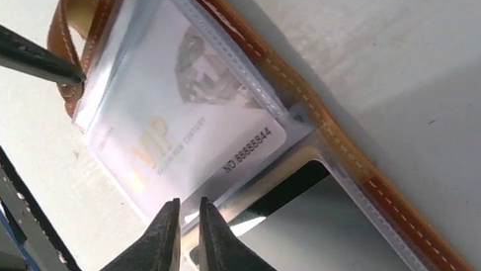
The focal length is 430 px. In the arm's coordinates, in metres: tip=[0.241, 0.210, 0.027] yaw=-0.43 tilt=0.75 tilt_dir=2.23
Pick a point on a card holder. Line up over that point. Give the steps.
Card holder: pixel (86, 12)
Spot straight below the gripper: (219, 186)
Gap right in the image ≈ -0.052 m
Gap up in the image ≈ 0.058 m
Image right, in the arm's axes = (cos(yaw), sin(yaw)) = (cos(-0.43), sin(-0.43)) = (0.909, -0.417)
Image up, in the arm's axes = (-sin(yaw), cos(yaw)) = (0.417, 0.909)
Move = gap right × image right + gap up × image up = -0.052 × (0.909, -0.417) + 0.058 × (0.417, 0.909) = (-0.023, 0.074) m
New position = tip + move = (0.241, 0.210) + (-0.023, 0.074) = (0.218, 0.284) m
Distance to move = √((-0.023)² + 0.074²) = 0.077 m
Lined up before moving (within 0.02 m)? 0.077 ≥ 0.02, so no
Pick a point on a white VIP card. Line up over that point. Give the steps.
White VIP card: pixel (182, 132)
Spot straight below the gripper: (219, 186)
Gap right in the image ≈ -0.007 m
Gap up in the image ≈ 0.027 m
Image right, in the arm's axes = (cos(yaw), sin(yaw)) = (cos(-0.43), sin(-0.43)) = (0.909, -0.417)
Image up, in the arm's axes = (-sin(yaw), cos(yaw)) = (0.417, 0.909)
Move = gap right × image right + gap up × image up = -0.007 × (0.909, -0.417) + 0.027 × (0.417, 0.909) = (0.005, 0.027) m
New position = tip + move = (0.241, 0.210) + (0.005, 0.027) = (0.246, 0.237) m
Distance to move = √(0.005² + 0.027²) = 0.027 m
Lined up before moving (within 0.02 m)? 0.027 ≥ 0.02, so no
